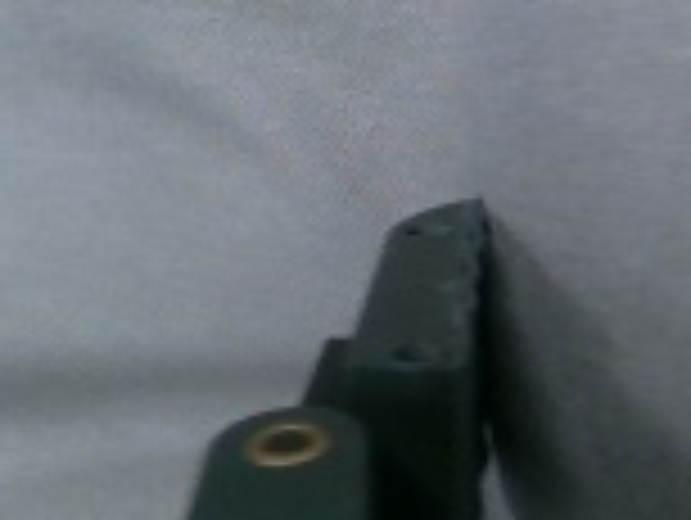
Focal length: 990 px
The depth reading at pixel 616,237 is 8.5 cm.
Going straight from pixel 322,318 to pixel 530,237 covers 3.2 cm.
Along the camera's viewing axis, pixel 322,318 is 11.7 cm out.
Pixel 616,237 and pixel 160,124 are 7.8 cm apart.
